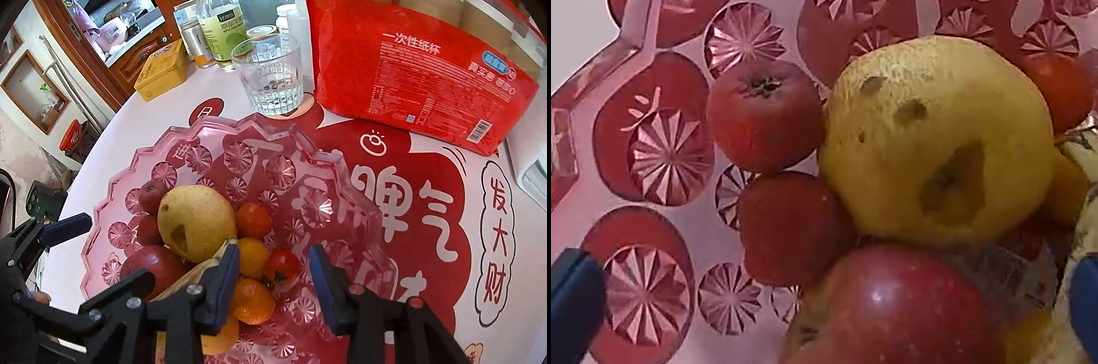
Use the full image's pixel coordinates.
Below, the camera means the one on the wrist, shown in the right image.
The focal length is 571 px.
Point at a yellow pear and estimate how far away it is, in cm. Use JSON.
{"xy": [927, 138], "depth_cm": 14.9}
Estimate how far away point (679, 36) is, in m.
0.169
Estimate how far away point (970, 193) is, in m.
0.156
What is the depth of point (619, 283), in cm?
14.8
